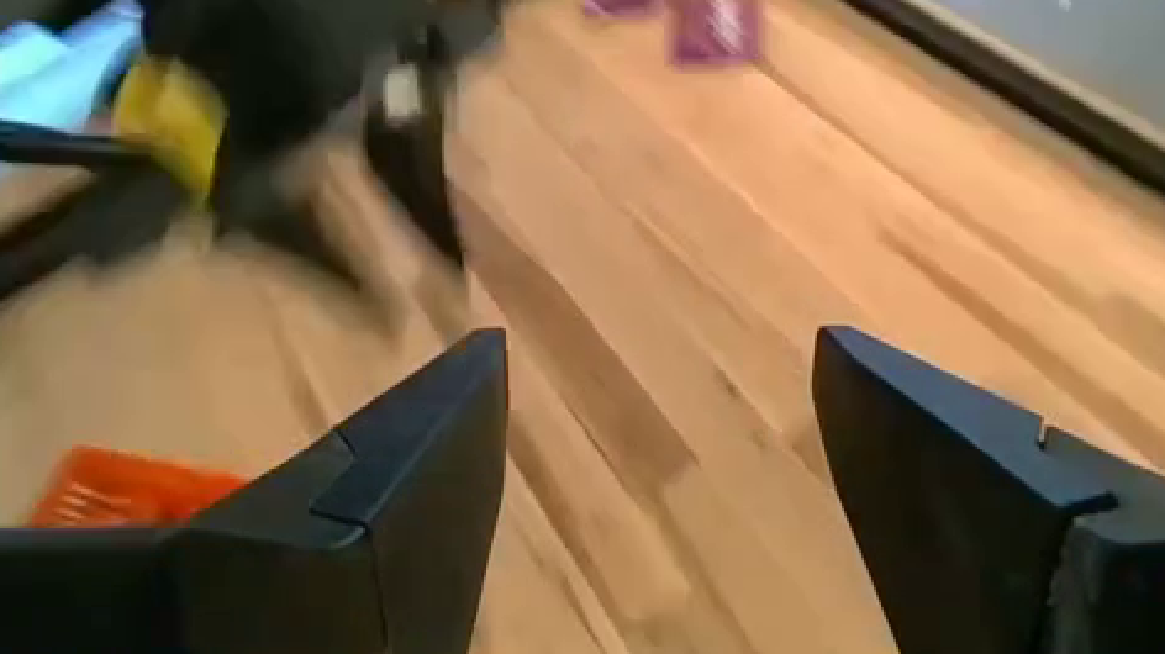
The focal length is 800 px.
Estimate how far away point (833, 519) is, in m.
0.42
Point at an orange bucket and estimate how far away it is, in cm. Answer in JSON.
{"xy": [117, 489], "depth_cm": 47.4}
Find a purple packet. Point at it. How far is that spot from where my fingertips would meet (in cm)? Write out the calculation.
Where the fingertips would meet: pixel (679, 362), depth: about 10.9 cm
Purple packet: pixel (714, 11), depth: about 66.5 cm
Forward = object depth - fingertip depth = 66.5 - 10.9 = 55.6 cm
Right of the fingertips: about 8.3 cm
Down from the fingertips: about -19.7 cm
Straight-line distance = sqrt(forward^2 + right^2 + down^2) = sqrt(55.6^2 + 8.3^2 + (-19.7)^2) = 59.6 cm
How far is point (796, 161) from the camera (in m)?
0.56
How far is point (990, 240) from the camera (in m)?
0.49
